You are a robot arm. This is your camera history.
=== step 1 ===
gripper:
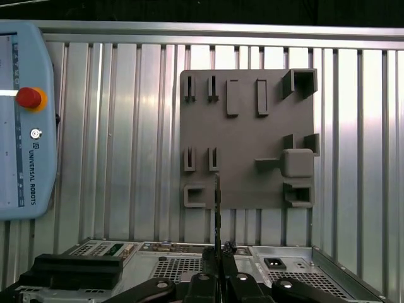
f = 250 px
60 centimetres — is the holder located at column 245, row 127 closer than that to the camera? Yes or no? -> yes
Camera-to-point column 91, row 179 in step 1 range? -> 39.2 centimetres
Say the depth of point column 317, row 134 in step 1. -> 34.7 centimetres
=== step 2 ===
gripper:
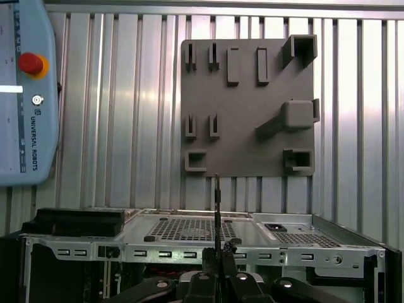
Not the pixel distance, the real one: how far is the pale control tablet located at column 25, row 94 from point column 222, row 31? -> 31.6 centimetres
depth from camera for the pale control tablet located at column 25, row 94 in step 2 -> 36.3 centimetres
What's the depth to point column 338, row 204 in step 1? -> 38.6 centimetres
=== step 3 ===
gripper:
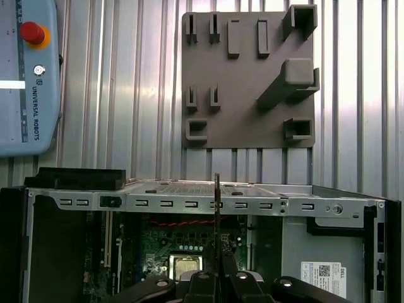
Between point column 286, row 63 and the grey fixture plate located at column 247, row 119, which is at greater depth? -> the grey fixture plate located at column 247, row 119
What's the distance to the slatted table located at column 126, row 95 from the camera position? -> 39.7 centimetres
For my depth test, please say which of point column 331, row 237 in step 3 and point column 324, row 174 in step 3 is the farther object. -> point column 324, row 174 in step 3
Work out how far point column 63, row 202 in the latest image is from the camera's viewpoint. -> 22.1 centimetres
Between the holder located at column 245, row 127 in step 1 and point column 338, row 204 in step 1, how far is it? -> 18.8 centimetres
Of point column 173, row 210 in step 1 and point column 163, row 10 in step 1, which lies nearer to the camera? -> point column 173, row 210 in step 1
